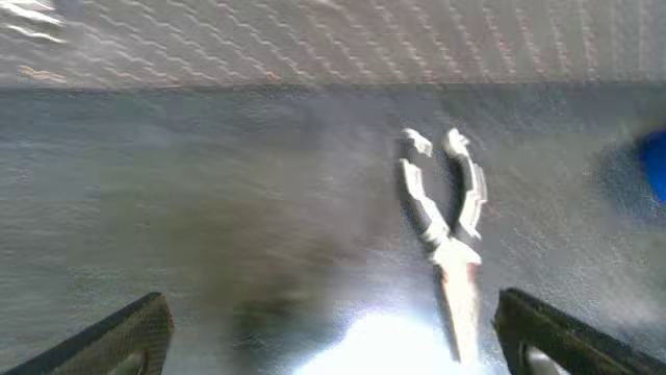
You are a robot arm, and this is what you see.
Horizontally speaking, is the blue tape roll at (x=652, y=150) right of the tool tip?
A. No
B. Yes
B.
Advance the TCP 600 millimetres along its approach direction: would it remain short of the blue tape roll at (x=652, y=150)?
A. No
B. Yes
A.
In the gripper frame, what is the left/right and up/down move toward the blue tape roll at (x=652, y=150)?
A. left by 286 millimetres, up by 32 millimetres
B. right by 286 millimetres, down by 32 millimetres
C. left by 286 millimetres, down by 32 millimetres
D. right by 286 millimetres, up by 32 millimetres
B.
